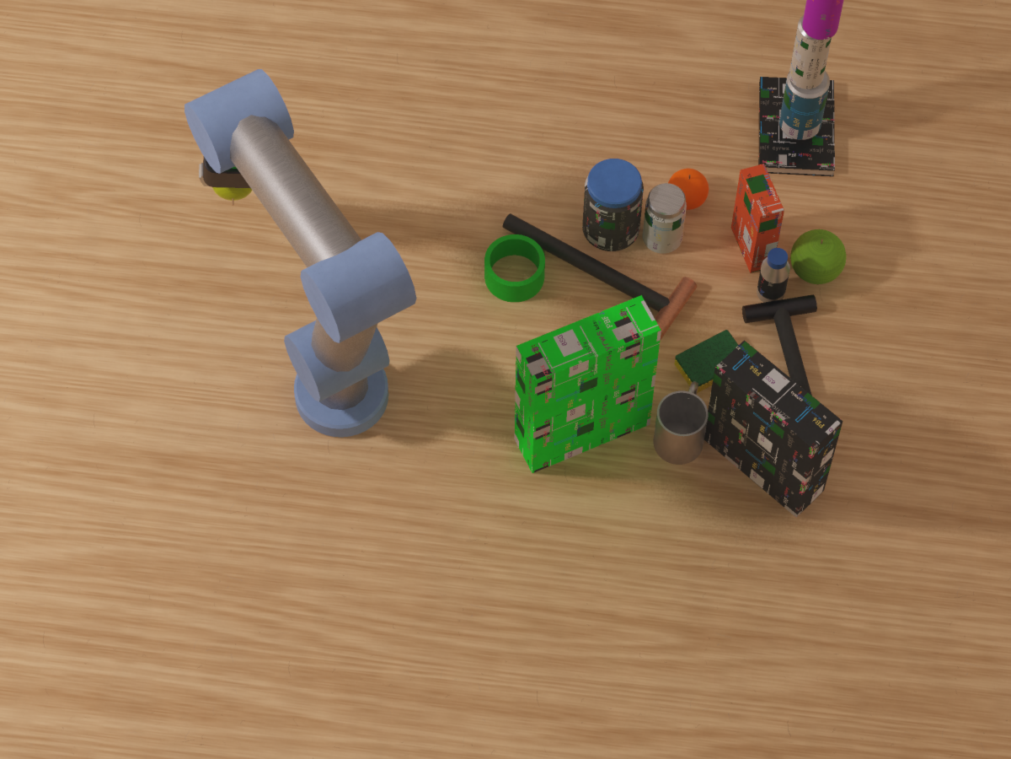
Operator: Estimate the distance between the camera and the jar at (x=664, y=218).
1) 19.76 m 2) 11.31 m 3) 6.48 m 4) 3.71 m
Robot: 4)
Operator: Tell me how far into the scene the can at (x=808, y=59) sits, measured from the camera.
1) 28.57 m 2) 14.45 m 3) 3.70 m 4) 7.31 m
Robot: 3)
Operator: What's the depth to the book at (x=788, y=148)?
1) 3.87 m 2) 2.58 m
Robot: 1)
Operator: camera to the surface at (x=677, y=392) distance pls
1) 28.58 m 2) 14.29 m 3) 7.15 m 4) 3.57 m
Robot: 4)
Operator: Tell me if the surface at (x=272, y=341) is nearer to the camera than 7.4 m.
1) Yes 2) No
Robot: 1)
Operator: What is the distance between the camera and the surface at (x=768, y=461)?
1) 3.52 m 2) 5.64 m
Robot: 1)
